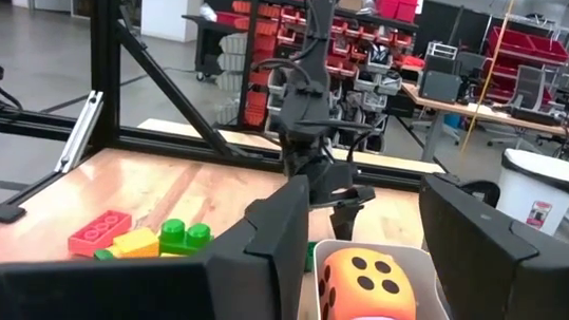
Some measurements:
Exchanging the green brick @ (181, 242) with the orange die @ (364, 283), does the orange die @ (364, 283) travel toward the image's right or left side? left
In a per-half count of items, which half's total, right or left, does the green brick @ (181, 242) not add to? right
